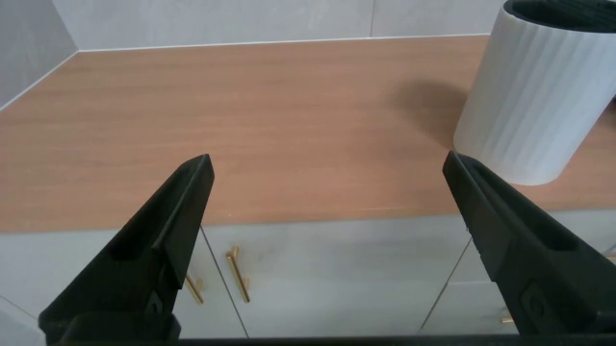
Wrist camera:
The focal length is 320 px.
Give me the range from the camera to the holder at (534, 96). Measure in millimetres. 354 millimetres
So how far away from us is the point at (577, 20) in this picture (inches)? 13.8 inches
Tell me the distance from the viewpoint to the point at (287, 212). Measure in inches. 16.2 inches
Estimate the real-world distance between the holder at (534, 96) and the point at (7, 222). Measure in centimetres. 68.5 centimetres
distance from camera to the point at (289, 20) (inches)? 31.6 inches
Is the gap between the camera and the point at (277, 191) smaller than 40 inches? yes
